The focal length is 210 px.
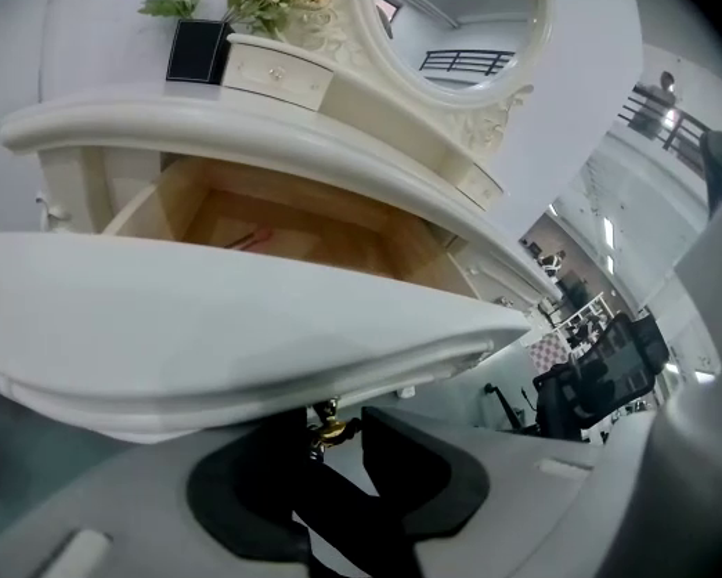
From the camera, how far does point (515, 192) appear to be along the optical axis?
0.743 metres

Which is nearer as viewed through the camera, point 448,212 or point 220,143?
point 220,143

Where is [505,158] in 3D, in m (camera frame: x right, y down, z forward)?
(0.512, -0.460, 0.611)

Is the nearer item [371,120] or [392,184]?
[392,184]

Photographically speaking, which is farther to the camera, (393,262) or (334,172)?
(393,262)

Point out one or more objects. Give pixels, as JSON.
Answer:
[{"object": "small brass knob", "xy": [332, 433]}]

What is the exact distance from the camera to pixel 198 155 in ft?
0.316

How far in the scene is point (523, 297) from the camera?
41.4 centimetres

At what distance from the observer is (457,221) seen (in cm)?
21.6

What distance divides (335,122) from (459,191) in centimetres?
38.0

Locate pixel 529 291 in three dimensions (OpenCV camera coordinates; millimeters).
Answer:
(364, -2, 397)

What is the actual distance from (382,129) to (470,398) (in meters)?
1.453

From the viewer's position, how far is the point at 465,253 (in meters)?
0.286

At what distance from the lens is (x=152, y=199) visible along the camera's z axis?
10.2 cm

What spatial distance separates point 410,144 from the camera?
0.491m

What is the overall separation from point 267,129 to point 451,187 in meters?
0.523

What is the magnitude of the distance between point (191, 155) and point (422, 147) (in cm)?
55.6

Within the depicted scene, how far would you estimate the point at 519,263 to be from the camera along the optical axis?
0.306 metres
